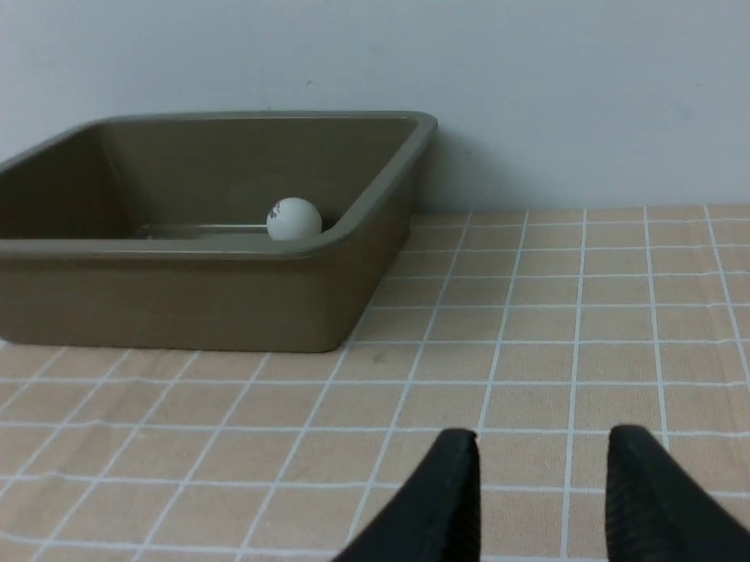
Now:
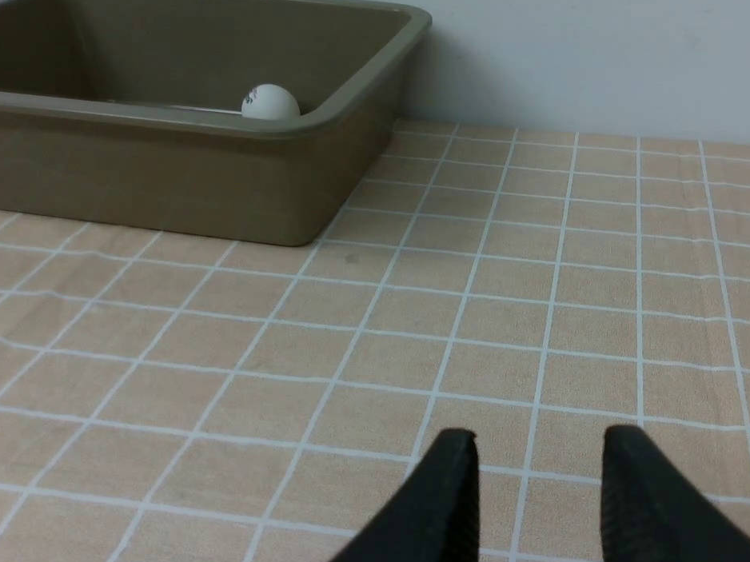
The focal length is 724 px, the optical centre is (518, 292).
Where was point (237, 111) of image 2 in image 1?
[263, 225]
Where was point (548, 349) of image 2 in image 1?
[574, 431]
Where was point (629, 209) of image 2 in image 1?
[641, 280]
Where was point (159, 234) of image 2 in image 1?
[197, 354]
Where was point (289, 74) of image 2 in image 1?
[309, 185]
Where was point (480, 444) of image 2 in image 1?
[514, 533]
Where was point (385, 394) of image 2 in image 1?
hidden
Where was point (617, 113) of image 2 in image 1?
[621, 186]
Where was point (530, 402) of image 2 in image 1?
[561, 487]
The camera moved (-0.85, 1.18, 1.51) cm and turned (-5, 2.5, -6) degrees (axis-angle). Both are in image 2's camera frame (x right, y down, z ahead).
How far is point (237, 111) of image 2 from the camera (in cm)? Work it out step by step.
In image 1: (263, 225)
Lens distortion: small
With the camera's turn undone = (263, 225) rotated by (5, -2.5, 6) degrees = (235, 130)
Disparity in y = 130 - 111 = 19 px
Pixels from centre = 130 - 292 = -162 px
Depth = (focal length * move down - pixels from centre * move ahead) / disparity = (724 * 1.18 - (-162) * 1.51) / 19 = (854.32 - (-244.62)) / 19 = 1098.94 / 19 = 57.8 cm
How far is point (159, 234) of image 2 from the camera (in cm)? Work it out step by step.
In image 1: (197, 354)
Lens distortion: small
With the camera's turn undone = (197, 354) rotated by (5, -2.5, 6) degrees = (158, 255)
Disparity in y = 255 - 234 = 21 px
Pixels from centre = 255 - 292 = -37 px
Depth = (focal length * move down - pixels from centre * move ahead) / disparity = (724 * 1.18 - (-37) * 1.51) / 21 = (854.32 - (-55.87)) / 21 = 910.19 / 21 = 43.3 cm
